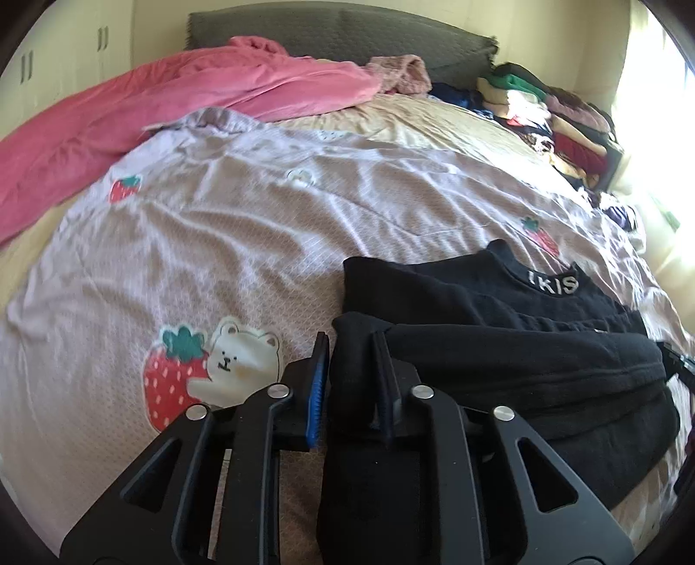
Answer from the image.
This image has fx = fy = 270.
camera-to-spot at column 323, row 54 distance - 126.4 cm
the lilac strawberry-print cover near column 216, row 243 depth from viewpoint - 19.7 cm
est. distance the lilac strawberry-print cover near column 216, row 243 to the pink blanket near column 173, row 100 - 46.8 cm
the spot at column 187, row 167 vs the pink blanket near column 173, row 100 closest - The spot at column 187, row 167
